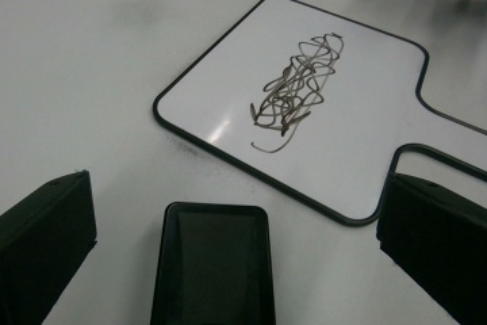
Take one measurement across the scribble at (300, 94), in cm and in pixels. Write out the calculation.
Physical size: about 3.6 cm
Edges: (279, 77), (314, 105)
Apparent size = sqrt((314 - 279)^2 + (105 - 77)^2) = 45 px
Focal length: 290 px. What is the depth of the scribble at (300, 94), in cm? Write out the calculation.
Distance from the camera = focal length * physical size / apparent size = 290 * 3.6 / 45 = 23.2 cm
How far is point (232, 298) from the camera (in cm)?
12.1
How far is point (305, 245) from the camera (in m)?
0.162
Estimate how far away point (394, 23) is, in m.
0.289
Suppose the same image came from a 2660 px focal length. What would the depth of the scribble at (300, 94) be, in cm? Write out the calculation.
Distance from the camera = focal length * physical size / apparent size = 2660 * 3.6 / 45 = 212.8 cm
